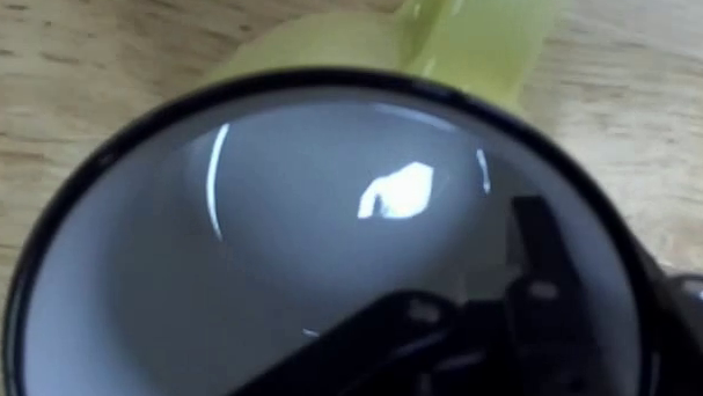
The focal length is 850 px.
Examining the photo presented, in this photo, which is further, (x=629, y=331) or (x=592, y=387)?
(x=629, y=331)

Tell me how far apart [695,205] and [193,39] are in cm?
12.9

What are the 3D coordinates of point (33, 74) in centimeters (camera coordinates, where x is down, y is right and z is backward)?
(-2.9, -7.4, -20.4)

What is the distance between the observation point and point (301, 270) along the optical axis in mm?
199

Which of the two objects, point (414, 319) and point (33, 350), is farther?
point (33, 350)

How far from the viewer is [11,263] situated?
0.723ft

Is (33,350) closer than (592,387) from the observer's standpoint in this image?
No

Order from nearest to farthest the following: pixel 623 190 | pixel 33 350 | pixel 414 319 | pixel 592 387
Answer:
pixel 592 387, pixel 414 319, pixel 33 350, pixel 623 190

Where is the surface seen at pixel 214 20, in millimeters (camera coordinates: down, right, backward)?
(-41, -31, -198)

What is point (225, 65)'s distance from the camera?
191 millimetres

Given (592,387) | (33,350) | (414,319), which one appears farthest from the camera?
(33,350)

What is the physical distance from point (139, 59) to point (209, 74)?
0.66 inches

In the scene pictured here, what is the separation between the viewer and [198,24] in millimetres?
199

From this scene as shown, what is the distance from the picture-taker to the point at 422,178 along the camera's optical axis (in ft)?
0.645

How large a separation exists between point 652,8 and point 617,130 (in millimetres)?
30

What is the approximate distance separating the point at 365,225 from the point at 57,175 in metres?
0.076

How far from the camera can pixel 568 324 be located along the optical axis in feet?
0.379

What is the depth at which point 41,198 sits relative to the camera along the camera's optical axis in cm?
21.4

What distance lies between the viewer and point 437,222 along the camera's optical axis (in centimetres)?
20.0

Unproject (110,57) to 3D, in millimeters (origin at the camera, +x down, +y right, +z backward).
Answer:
(-33, -56, -202)

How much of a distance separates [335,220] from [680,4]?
0.313 feet

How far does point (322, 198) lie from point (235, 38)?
0.140 ft

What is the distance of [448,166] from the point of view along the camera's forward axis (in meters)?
0.195
